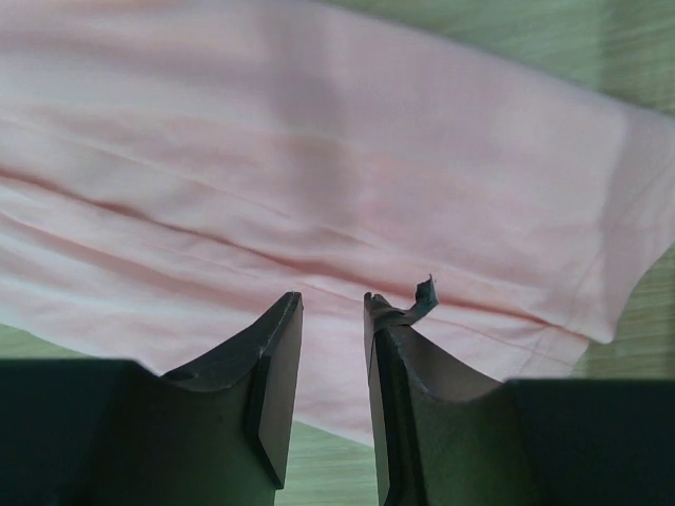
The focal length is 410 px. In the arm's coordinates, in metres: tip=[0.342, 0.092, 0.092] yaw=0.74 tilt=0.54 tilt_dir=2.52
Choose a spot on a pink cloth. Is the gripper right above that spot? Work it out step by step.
Pink cloth: at (212, 157)
Spot straight below the gripper: (351, 239)
Error right in the image ≈ -0.071 m
Error up in the image ≈ 0.041 m
Image right, in the arm's axes = (cos(yaw), sin(yaw)) = (cos(0.74), sin(0.74)) = (0.738, 0.674)
Image up, in the arm's axes = (-sin(yaw), cos(yaw)) = (-0.674, 0.738)
Move = error right × image right + error up × image up = -0.071 × (0.738, 0.674) + 0.041 × (-0.674, 0.738) = (-0.080, -0.018) m
Goal = tip + move = (0.342, 0.092) + (-0.080, -0.018) = (0.262, 0.074) m
Length of the move = √((-0.080)² + (-0.018)²) = 0.082 m
Lined up (within 0.02 m)? 0.082 ≥ 0.02, so no
